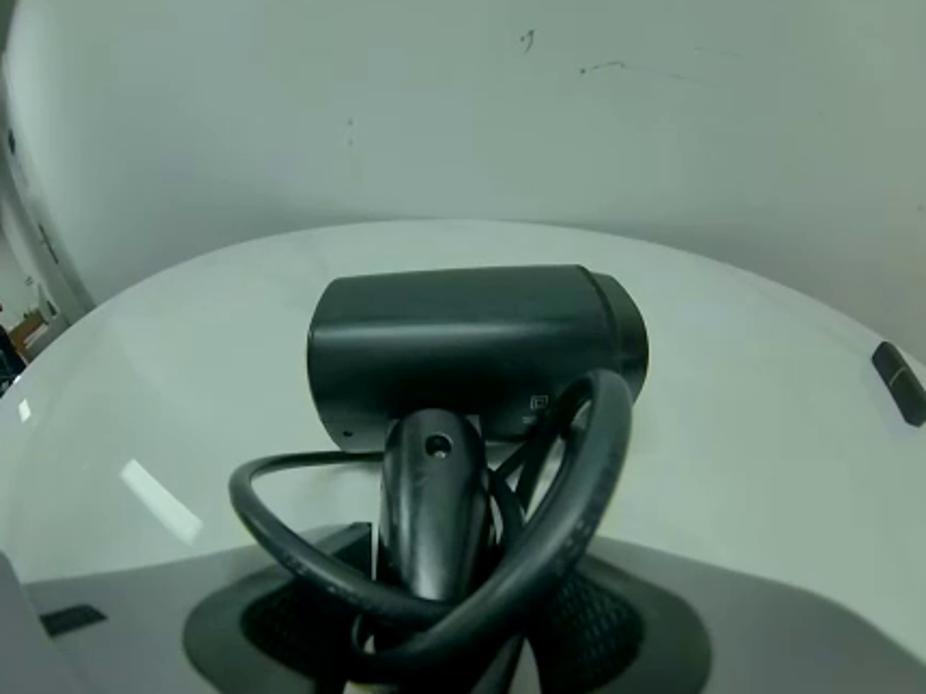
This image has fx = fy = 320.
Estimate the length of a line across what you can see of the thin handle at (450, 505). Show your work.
Real span ~ 3.3 cm
Edge pixels: (382, 502), (489, 508)
Span in the image = sqrt((489 - 382)**2 + (508 - 502)**2) = 107 px
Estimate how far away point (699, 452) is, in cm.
15.1
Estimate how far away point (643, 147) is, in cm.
27.7
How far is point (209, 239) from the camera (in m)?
0.63
